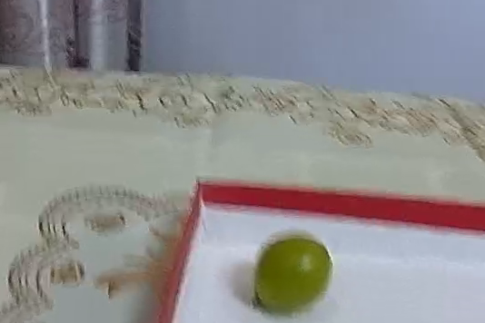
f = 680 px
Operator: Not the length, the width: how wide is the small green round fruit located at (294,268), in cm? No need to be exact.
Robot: I'd put it at 3 centimetres.
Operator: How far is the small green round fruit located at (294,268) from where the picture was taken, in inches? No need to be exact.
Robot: The camera is 11 inches from the small green round fruit located at (294,268).
